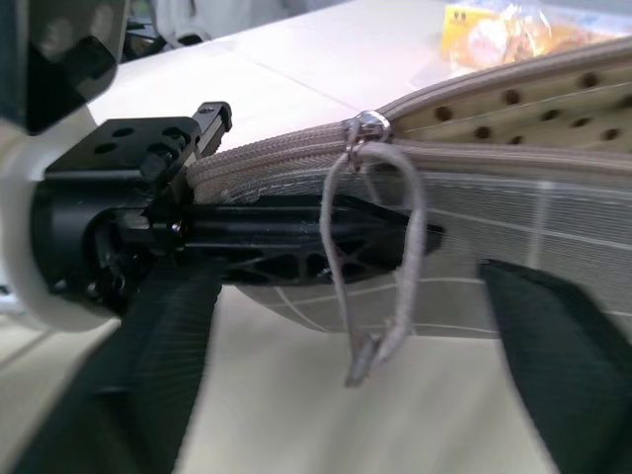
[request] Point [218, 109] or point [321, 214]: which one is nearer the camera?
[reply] point [321, 214]
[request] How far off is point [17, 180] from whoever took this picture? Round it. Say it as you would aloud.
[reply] ten centimetres
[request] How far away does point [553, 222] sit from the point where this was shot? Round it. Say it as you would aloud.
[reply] ten centimetres
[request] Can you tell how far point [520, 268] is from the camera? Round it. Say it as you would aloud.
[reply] nine centimetres
